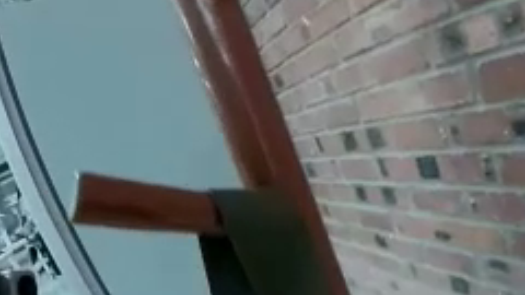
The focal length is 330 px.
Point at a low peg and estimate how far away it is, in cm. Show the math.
Position in the image: (143, 206)
Opposite edges: (77, 198), (218, 213)
Apparent size = √((218 − 77)² + (213 − 198)²) = 142 px
Real size ≈ 4.9 cm
Distance from the camera = focal length × real size ÷ apparent size = 330 × 4.9 ÷ 142 = 11.4 cm
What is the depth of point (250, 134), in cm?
15.1
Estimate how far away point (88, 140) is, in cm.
59.0
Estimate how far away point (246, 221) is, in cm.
12.1
